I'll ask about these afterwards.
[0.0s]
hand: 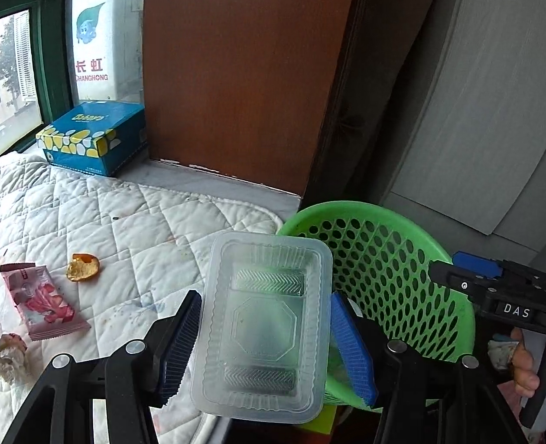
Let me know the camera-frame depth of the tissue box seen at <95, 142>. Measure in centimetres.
34.8cm.

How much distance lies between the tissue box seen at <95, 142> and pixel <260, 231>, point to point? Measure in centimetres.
30.4cm.

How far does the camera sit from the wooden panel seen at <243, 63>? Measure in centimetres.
31.6cm.

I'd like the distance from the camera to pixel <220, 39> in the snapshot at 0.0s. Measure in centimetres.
29.6cm.

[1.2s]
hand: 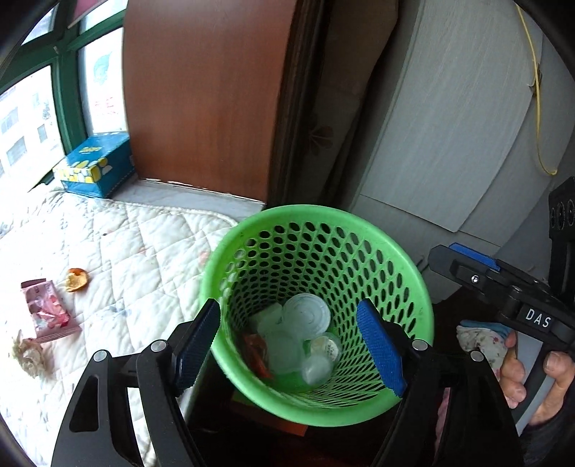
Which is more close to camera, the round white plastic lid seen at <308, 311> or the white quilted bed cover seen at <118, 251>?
The white quilted bed cover.

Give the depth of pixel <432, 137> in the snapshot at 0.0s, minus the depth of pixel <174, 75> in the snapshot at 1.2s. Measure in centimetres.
27.8cm.

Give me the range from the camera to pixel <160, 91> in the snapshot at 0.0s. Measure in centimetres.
36.7cm.

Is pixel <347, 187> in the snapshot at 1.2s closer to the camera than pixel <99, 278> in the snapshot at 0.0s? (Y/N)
N.

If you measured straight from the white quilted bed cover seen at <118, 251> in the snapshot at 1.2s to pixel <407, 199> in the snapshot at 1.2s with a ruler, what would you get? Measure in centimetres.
67.0cm.

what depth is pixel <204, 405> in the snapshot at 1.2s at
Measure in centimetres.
22.0cm.

